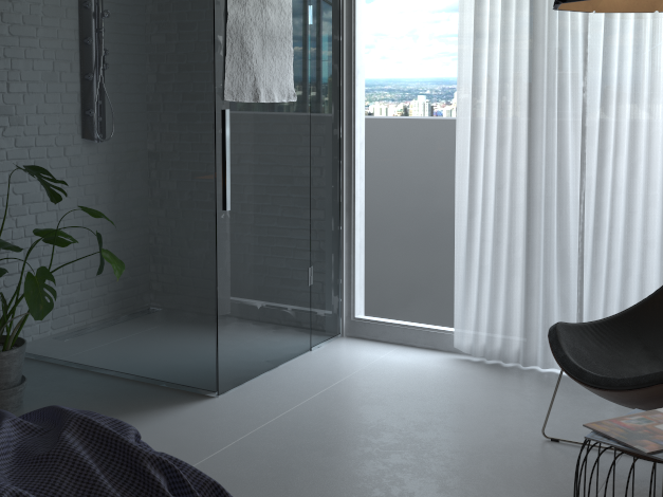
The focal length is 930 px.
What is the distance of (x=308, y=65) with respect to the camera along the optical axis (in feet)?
15.2

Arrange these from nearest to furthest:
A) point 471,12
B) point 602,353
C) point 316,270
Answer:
1. point 602,353
2. point 471,12
3. point 316,270

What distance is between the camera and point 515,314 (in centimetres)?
468

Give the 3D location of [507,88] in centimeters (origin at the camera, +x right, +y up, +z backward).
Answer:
(84, 77, -450)

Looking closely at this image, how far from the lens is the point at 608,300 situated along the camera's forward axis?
14.5 feet

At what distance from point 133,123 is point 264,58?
0.67 meters

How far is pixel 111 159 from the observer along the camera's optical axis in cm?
427

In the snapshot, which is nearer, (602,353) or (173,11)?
(602,353)

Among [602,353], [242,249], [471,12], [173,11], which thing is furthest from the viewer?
[471,12]

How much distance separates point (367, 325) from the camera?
5.13m

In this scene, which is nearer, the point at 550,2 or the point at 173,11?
the point at 173,11

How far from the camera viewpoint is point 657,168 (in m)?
4.28

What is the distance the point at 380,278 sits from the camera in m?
5.12

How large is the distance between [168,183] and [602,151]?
6.42ft

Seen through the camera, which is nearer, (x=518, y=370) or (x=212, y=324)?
(x=212, y=324)

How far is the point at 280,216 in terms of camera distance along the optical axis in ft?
14.8

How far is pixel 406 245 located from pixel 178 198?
142cm

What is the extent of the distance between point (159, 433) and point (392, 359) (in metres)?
1.46

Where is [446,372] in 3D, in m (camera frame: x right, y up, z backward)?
(0.54, -0.59, -4.58)

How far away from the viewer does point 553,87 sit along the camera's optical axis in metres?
4.42

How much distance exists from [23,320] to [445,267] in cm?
215

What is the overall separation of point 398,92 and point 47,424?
10.4 ft

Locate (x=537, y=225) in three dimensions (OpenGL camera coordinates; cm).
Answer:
(98, 11, -456)
